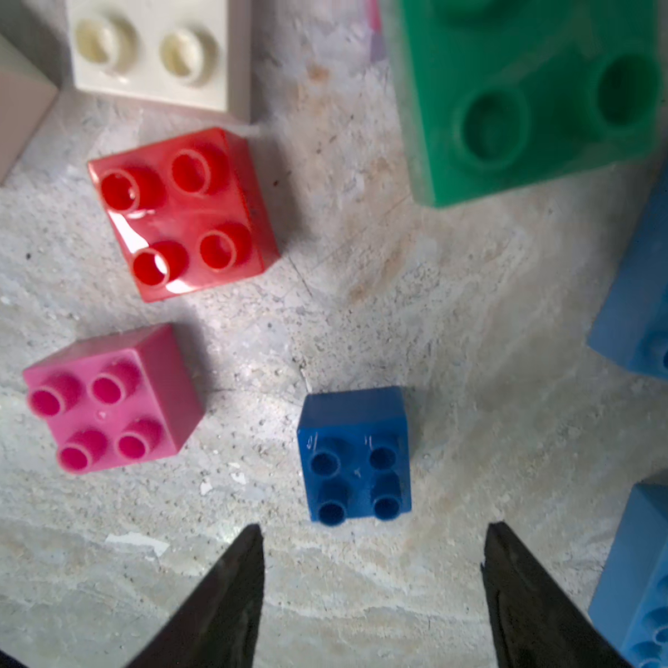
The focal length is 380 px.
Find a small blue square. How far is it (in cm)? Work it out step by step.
Pixel: (353, 454)
Endpoints: (300, 462), (408, 452)
Size in the image = sqrt((408 - 300)^2 + (462 - 452)^2) = 108 px
Real size ≈ 3.0 cm
Depth = focal length * real size / size in the image = 380 * 3.0 / 108 = 10.6 cm
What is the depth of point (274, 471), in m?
0.132
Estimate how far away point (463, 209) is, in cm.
10.7
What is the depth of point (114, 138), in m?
0.097
